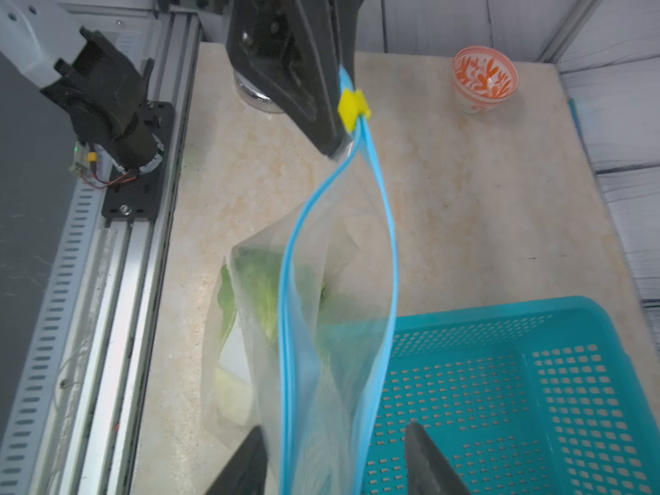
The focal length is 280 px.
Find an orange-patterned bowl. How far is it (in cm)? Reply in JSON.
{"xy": [484, 76], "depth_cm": 47.4}
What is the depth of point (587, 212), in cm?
46.1
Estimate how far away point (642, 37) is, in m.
0.431
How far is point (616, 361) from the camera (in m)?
0.278
